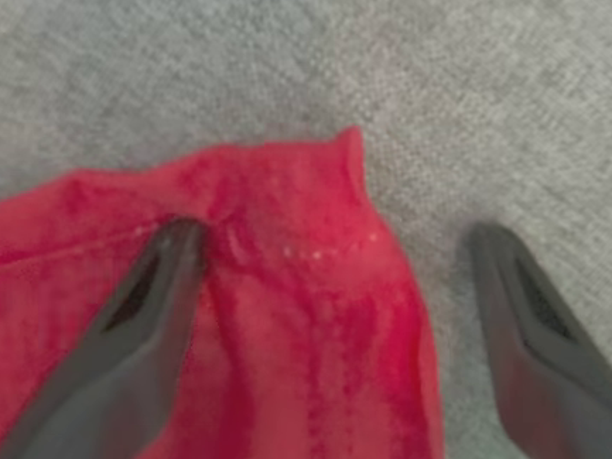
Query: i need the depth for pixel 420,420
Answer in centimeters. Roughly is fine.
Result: Looks like 10 centimeters.
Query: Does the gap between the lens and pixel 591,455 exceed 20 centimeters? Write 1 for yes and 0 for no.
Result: 0
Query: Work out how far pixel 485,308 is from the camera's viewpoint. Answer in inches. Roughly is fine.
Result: Somewhere near 4 inches.
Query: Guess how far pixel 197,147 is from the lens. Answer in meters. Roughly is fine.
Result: Estimated at 0.09 meters.
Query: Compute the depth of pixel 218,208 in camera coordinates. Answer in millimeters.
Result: 93 millimeters or so.
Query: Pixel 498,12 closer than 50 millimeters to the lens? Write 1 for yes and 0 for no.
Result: 0
